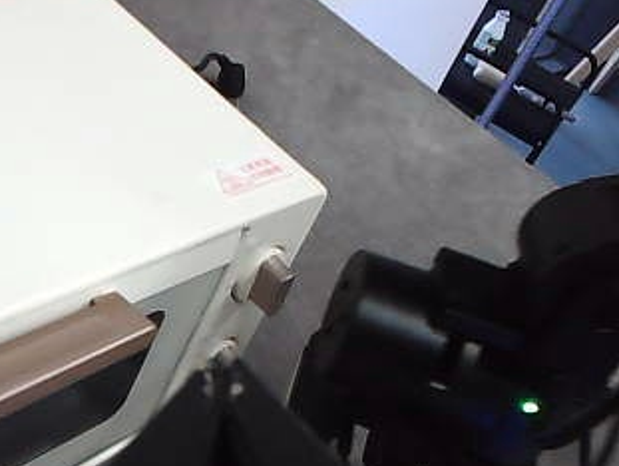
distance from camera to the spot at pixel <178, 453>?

3.9 in.

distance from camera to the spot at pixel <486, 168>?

39.7 in.

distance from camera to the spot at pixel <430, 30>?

65.5 in.

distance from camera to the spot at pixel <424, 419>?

15.1 in.

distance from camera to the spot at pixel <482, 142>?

41.4 in.

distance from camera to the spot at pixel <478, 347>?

14.7 in.

